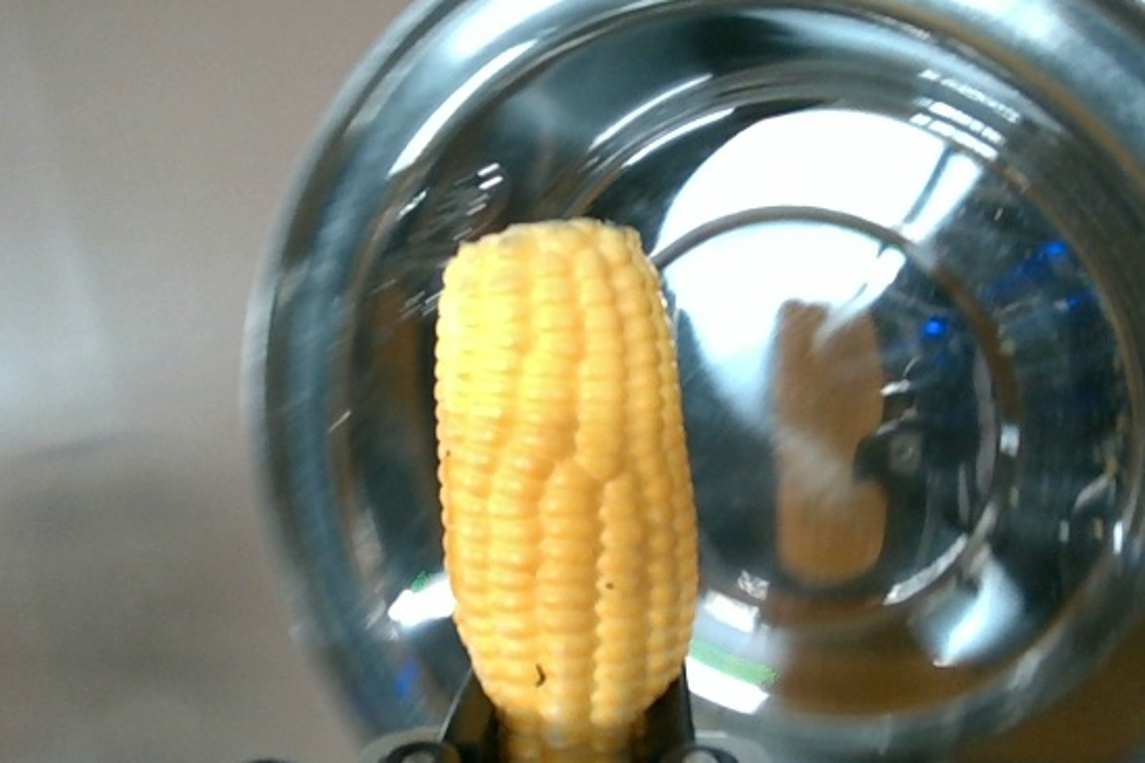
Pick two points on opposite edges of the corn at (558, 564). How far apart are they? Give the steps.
True span ~ 4.1 cm
Edges: (448, 571), (696, 556)
Span in pixels = sqrt((696 - 448)**2 + (571 - 556)**2) = 248 px
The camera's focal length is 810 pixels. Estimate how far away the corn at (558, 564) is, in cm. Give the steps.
Distance = focal length * true span / span in pixels = 810 * 4.1 / 248 = 13.4 cm
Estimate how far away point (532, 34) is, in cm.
17.9
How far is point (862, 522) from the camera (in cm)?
24.5
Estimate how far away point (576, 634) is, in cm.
12.7
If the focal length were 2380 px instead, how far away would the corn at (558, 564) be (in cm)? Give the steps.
Distance = focal length * true span / span in pixels = 2380 * 4.1 / 248 = 39.3 cm
